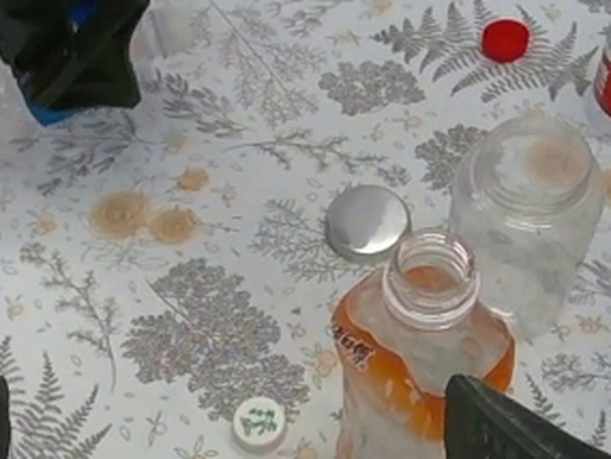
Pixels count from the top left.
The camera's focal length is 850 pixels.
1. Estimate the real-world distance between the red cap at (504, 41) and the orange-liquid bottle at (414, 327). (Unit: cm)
Around 39.1 centimetres
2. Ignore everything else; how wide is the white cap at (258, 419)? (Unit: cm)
Around 3.0 centimetres
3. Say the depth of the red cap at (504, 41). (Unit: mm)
Around 587 millimetres
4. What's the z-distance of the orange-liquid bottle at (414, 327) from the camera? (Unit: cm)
Around 26.9 centimetres
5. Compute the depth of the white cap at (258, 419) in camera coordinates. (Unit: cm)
Around 46.9 centimetres
